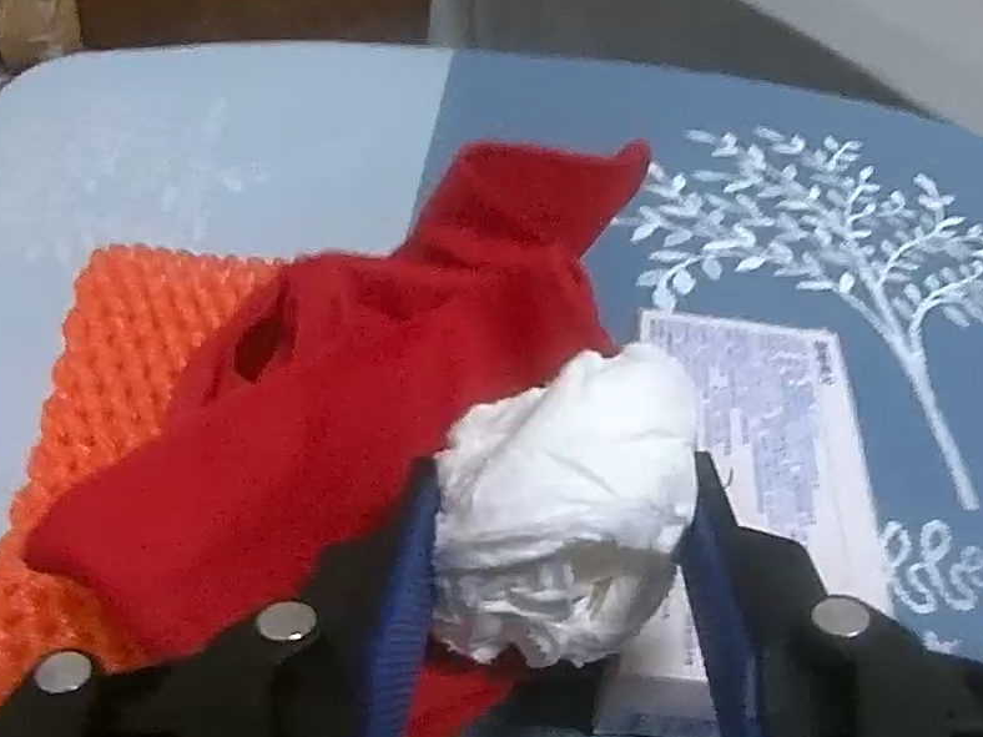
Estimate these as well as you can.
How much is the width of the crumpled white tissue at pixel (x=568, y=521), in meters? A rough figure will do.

approx. 0.04 m

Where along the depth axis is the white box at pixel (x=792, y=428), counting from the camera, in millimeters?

approx. 170 mm

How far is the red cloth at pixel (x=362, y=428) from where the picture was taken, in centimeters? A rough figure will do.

approx. 11 cm

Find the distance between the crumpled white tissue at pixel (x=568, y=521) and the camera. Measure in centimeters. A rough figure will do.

approx. 10 cm

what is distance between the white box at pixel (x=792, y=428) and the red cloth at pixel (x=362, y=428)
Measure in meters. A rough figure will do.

approx. 0.10 m

